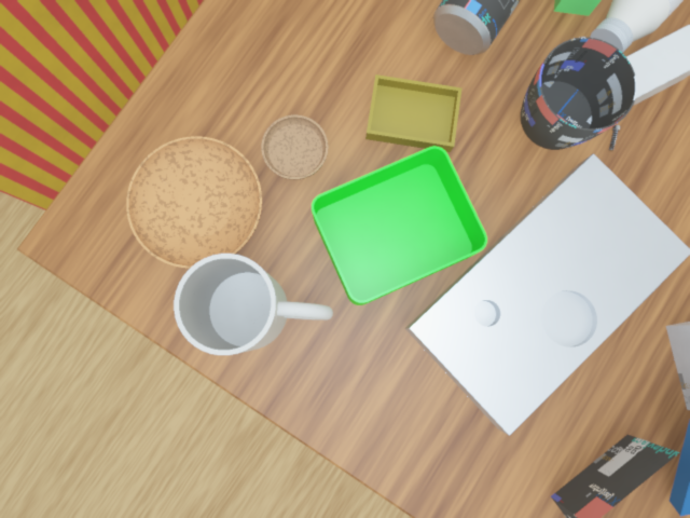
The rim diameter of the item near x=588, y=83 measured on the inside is 7.0 cm.
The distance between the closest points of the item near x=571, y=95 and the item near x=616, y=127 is 2.0 cm.
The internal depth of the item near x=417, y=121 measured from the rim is 1.2 cm.
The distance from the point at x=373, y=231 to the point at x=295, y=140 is 10.0 cm.
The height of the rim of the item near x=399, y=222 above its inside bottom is 4.0 cm.
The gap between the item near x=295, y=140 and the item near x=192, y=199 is 1.8 cm.
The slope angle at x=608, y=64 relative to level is 87 deg.
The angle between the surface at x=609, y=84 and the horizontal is 84 deg.
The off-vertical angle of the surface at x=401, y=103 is 90 deg.
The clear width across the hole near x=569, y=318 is 4.3 cm.
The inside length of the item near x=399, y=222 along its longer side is 10.9 cm.
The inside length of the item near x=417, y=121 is 6.7 cm.
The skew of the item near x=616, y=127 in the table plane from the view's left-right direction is 74 deg.
